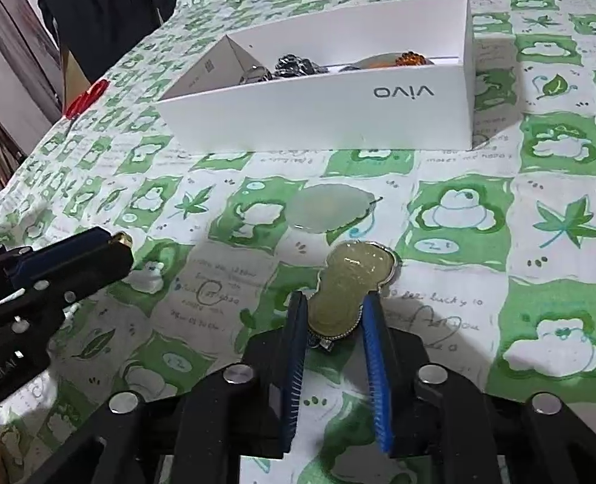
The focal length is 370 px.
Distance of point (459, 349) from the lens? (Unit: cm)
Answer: around 10.8 cm
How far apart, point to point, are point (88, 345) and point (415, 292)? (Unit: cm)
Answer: around 16.1 cm
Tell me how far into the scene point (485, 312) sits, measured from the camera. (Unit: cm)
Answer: around 11.0 cm
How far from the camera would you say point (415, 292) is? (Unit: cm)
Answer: around 12.5 cm
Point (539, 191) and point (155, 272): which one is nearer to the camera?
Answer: point (539, 191)
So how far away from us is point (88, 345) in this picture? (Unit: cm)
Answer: around 16.8 cm
